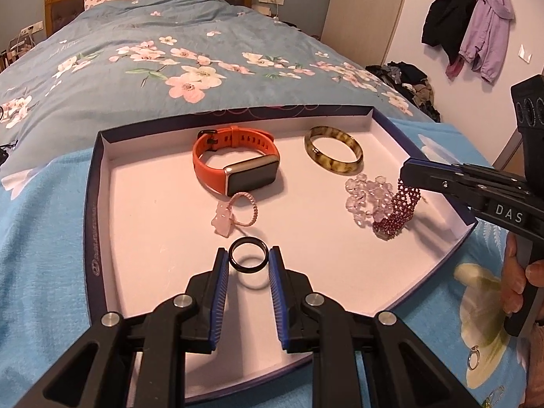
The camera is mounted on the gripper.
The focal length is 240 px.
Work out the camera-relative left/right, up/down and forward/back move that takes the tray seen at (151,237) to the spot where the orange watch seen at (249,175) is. right: 63 mm, then up: 40 mm, then forward: 20 mm
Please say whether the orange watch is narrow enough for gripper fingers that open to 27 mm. no
